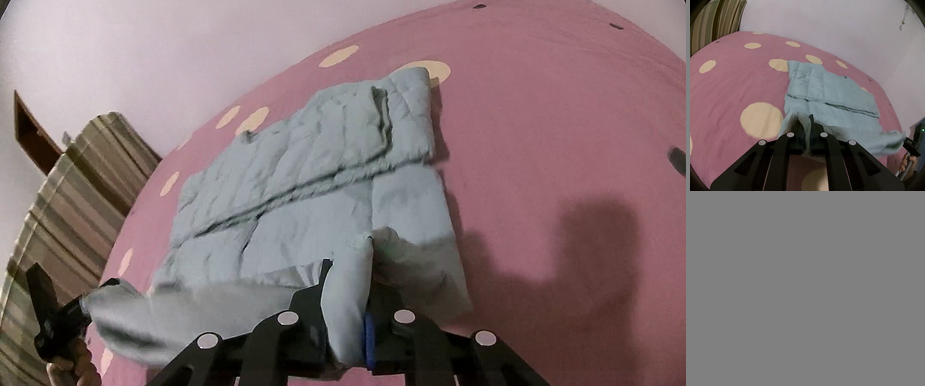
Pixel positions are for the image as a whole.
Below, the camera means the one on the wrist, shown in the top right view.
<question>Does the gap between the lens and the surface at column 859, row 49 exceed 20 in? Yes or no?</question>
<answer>Yes.</answer>
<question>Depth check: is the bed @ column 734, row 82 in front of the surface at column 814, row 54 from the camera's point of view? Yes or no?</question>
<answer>Yes.</answer>
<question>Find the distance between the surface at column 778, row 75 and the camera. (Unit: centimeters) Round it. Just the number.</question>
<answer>31</answer>
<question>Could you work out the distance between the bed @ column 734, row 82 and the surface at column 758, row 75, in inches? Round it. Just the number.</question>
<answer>4</answer>
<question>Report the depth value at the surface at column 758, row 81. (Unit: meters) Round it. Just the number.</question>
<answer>0.26</answer>
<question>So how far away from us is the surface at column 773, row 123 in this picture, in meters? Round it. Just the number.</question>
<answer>0.19</answer>
